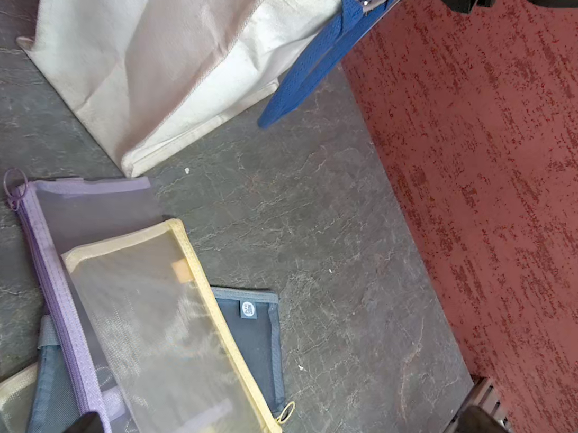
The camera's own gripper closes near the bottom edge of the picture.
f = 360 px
Question: Compute the distance along the gripper's forward axis from the finger tips to the dark blue pouch at x=256, y=344. Roughly is fine.
Answer: 9 inches

Question: sideways move needed to align with the dark blue pouch at x=256, y=344? Roughly is fine.
Answer: Left 1 inch

